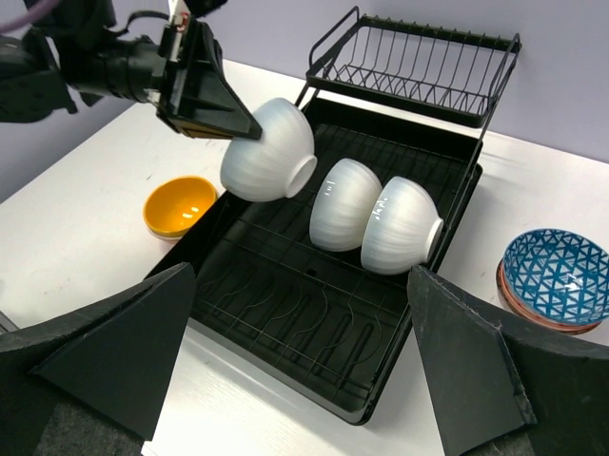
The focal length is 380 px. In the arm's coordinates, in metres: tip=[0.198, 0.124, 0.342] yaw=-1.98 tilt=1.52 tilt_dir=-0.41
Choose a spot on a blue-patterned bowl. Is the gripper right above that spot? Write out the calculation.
Blue-patterned bowl: pixel (555, 270)
Spot straight below the gripper: (341, 406)
Gap right in the image ~ 0.265 m
Gap up in the image ~ 0.154 m
Image right, in the arm's axes = (cos(yaw), sin(yaw)) = (cos(-1.98), sin(-1.98)) = (-0.398, -0.917)
Image up, in the arm's axes = (-sin(yaw), cos(yaw)) = (0.917, -0.398)
Move = gap right * image right + gap up * image up = 0.265 * (-0.398, -0.917) + 0.154 * (0.917, -0.398) = (0.036, -0.304) m
Goal = tip + move = (0.198, 0.124) + (0.036, -0.304) = (0.234, -0.180) m
Length of the move = sqrt(0.036**2 + (-0.304)**2) = 0.306 m
Lined up (within 0.02 m)? 0.306 >= 0.02, so no
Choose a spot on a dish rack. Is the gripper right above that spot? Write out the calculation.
Dish rack: pixel (324, 323)
Spot straight below the gripper: (341, 406)
Gap right in the image ~ -0.020 m
Gap up in the image ~ 0.108 m
Image right, in the arm's axes = (cos(yaw), sin(yaw)) = (cos(-1.98), sin(-1.98)) = (-0.398, -0.917)
Image up, in the arm's axes = (-sin(yaw), cos(yaw)) = (0.917, -0.398)
Move = gap right * image right + gap up * image up = -0.020 * (-0.398, -0.917) + 0.108 * (0.917, -0.398) = (0.107, -0.025) m
Goal = tip + move = (0.198, 0.124) + (0.107, -0.025) = (0.305, 0.099) m
Length of the move = sqrt(0.107**2 + (-0.025)**2) = 0.110 m
Lined up (within 0.02 m)? 0.110 >= 0.02, so no
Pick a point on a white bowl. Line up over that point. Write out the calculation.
White bowl: pixel (347, 195)
Spot straight below the gripper: (341, 406)
Gap right in the image ~ 0.021 m
Gap up in the image ~ 0.206 m
Image right, in the arm's axes = (cos(yaw), sin(yaw)) = (cos(-1.98), sin(-1.98)) = (-0.398, -0.917)
Image up, in the arm's axes = (-sin(yaw), cos(yaw)) = (0.917, -0.398)
Move = gap right * image right + gap up * image up = 0.021 * (-0.398, -0.917) + 0.206 * (0.917, -0.398) = (0.181, -0.101) m
Goal = tip + move = (0.198, 0.124) + (0.181, -0.101) = (0.379, 0.023) m
Length of the move = sqrt(0.181**2 + (-0.101)**2) = 0.207 m
Already lined up (within 0.02 m)? 0.207 >= 0.02, so no
